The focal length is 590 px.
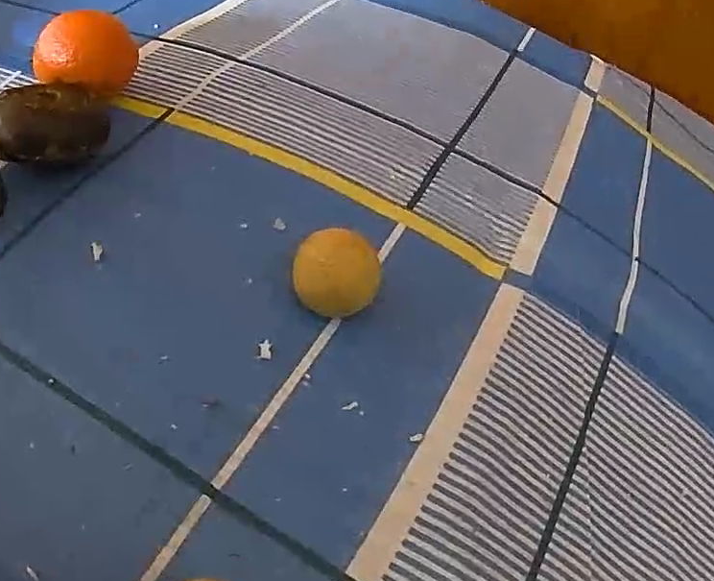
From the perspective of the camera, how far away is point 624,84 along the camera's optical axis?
30.3 cm

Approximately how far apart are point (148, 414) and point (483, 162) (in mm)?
157

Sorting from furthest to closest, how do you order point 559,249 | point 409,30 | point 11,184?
point 409,30 > point 559,249 > point 11,184

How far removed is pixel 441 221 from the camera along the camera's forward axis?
19.8cm

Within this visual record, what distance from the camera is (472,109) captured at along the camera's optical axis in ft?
0.811

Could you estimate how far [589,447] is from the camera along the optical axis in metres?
0.157

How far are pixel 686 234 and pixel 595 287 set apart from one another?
0.264 feet

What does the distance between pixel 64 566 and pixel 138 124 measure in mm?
158

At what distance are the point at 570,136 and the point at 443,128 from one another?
0.215 ft

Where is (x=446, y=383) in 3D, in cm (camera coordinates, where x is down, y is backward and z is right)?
(2.4, -15.8, 2.5)

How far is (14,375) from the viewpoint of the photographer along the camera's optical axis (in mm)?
132

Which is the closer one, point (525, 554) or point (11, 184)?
point (525, 554)

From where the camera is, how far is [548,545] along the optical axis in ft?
0.446

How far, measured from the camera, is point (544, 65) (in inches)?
11.40

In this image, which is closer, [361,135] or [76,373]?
[76,373]

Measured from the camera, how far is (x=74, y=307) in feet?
0.489

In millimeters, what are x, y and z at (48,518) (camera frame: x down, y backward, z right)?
(50, -112, -69)
